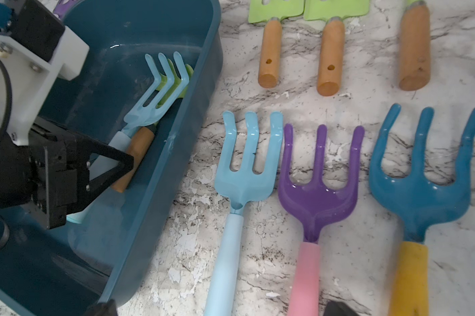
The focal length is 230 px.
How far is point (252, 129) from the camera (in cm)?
24.9
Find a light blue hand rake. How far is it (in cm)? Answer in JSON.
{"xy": [242, 185], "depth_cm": 23.9}
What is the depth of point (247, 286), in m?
0.220
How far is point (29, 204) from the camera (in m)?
0.192
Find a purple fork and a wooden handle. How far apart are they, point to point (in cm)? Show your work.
Purple fork: pixel (318, 205), depth ≈ 21.0 cm
Wooden handle: pixel (271, 44), depth ≈ 25.8 cm
Offset in the image plane ≈ 17.1 cm
Depth offset = 25.8 - 21.0 = 4.8 cm
Total distance = √(offset in the image plane² + depth offset²) = √(17.1² + 4.8²) = 17.8 cm
